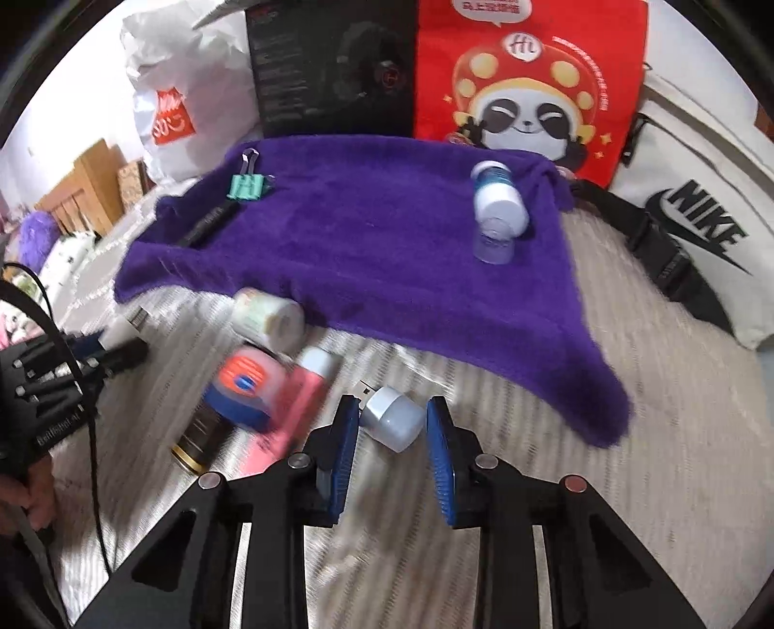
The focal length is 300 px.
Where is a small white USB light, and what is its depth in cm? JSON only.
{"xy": [394, 424], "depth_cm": 10.8}
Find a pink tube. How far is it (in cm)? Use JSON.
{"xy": [295, 401], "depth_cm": 12.8}
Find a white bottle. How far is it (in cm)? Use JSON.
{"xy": [269, 319], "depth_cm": 13.6}
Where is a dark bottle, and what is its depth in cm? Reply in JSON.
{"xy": [198, 435], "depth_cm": 11.8}
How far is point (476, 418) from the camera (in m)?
0.13
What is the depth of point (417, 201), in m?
0.23
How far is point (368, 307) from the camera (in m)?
0.14
